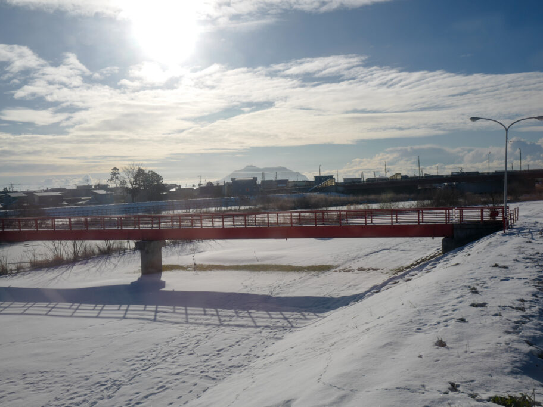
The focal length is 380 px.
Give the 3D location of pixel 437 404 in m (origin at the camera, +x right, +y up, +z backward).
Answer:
(2.73, -3.30, -6.22)

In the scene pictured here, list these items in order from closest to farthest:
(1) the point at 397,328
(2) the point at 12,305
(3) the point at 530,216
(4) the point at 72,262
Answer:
1. (1) the point at 397,328
2. (2) the point at 12,305
3. (4) the point at 72,262
4. (3) the point at 530,216

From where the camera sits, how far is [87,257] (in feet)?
115

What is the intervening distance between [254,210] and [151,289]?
4389cm

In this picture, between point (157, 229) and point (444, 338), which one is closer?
point (444, 338)

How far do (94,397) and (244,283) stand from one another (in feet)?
42.6

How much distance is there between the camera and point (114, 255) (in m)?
36.3

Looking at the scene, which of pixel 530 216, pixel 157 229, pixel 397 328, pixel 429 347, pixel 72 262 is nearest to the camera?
pixel 429 347

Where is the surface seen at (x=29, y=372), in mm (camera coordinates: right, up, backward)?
(-7961, -5569, -12297)

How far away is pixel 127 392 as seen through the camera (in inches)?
424

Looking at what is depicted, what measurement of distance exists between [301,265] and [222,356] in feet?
52.0

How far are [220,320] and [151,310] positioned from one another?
165 inches

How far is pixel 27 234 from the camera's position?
29.4m

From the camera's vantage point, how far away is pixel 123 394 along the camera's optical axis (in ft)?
35.2

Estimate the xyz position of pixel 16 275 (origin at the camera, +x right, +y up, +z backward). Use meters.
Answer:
(-19.94, -5.64, -29.21)

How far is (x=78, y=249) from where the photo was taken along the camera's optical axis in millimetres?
37270

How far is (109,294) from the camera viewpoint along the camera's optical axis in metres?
22.3

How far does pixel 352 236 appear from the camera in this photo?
24496 millimetres

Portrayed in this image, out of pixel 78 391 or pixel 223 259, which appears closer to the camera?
pixel 78 391

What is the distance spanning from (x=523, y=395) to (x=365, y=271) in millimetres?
18903

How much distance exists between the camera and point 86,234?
2826 centimetres

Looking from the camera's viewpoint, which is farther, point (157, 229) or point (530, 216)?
point (530, 216)

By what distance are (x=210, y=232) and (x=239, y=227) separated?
2010 mm
